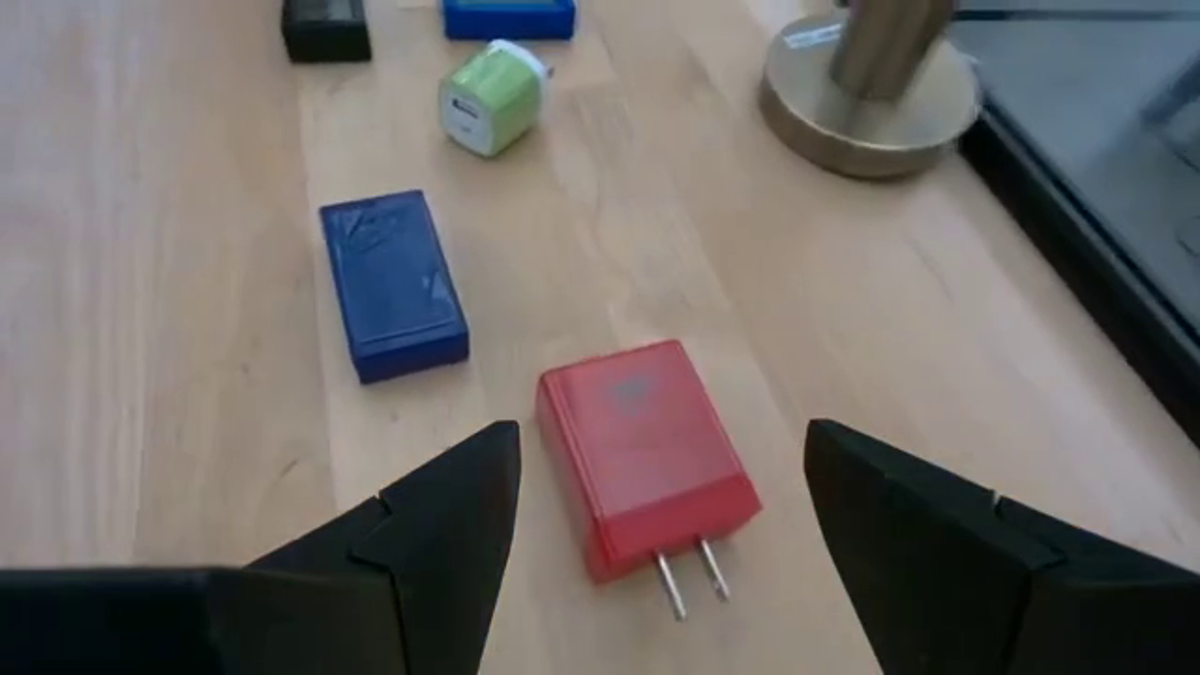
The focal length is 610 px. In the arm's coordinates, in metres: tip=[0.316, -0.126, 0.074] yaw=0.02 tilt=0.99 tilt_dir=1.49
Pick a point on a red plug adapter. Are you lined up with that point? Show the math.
Red plug adapter: at (660, 488)
Going straight down, the gripper lands at: (621, 519)
Offset right in the image ≈ 0.010 m
Offset up in the image ≈ 0.009 m
Image right, in the arm's axes = (cos(yaw), sin(yaw)) = (cos(0.02), sin(0.02)) = (1.000, 0.020)
Image up, in the arm's axes = (-sin(yaw), cos(yaw)) = (-0.020, 1.000)
Move = offset right × image right + offset up × image up = 0.010 × (1.000, 0.020) + 0.009 × (-0.020, 1.000) = (0.010, 0.009) m
New position = tip + move = (0.316, -0.126) + (0.010, 0.009) = (0.326, -0.117) m
Distance to move = √(0.010² + 0.009²) = 0.013 m
Lined up (within 0.02 m)? 0.013 < 0.02, so yes
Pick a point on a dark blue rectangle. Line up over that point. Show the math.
Dark blue rectangle: at (398, 299)
Going straight down, the gripper lands at: (621, 519)
Offset right in the image ≈ -0.066 m
Offset up in the image ≈ 0.066 m
Image right, in the arm's axes = (cos(yaw), sin(yaw)) = (cos(0.02), sin(0.02)) = (1.000, 0.020)
Image up, in the arm's axes = (-sin(yaw), cos(yaw)) = (-0.020, 1.000)
Move = offset right × image right + offset up × image up = -0.066 × (1.000, 0.020) + 0.066 × (-0.020, 1.000) = (-0.067, 0.065) m
New position = tip + move = (0.316, -0.126) + (-0.067, 0.065) = (0.249, -0.061) m
Distance to move = √((-0.067)² + 0.065²) = 0.093 m
Already lined up (within 0.02 m)? 0.093 ≥ 0.02, so no
